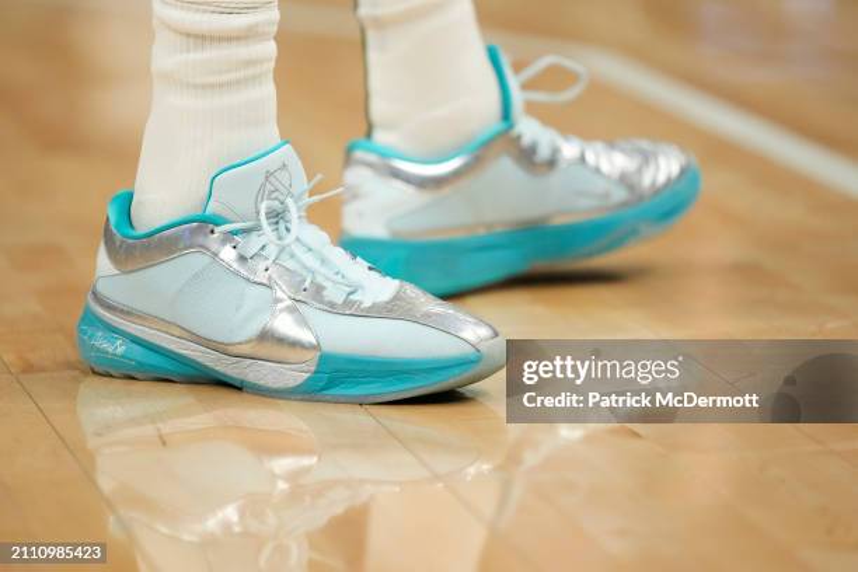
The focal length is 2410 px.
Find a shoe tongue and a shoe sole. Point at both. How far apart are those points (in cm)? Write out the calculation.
Shoe tongue: pixel (255, 182), depth: about 181.2 cm
Shoe sole: pixel (313, 384), depth: about 180.0 cm
Offset across the image: about 15.7 cm
Depth offset = 181.2 - 180.0 = 1.2 cm
Total distance = sqrt(offset across the image^2 + depth offset^2) = sqrt(15.7^2 + 1.2^2) = 15.7 cm
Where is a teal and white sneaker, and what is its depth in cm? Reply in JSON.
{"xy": [271, 303], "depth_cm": 179.6}
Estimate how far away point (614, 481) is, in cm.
167.3
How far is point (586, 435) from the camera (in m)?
1.754
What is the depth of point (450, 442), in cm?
173.8
